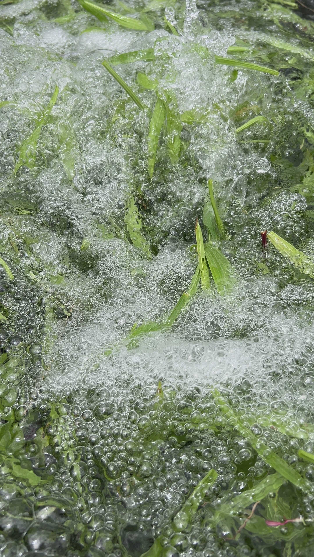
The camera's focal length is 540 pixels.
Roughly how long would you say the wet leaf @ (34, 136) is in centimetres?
around 6.3 cm
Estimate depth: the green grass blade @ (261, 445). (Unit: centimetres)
around 25.1 cm
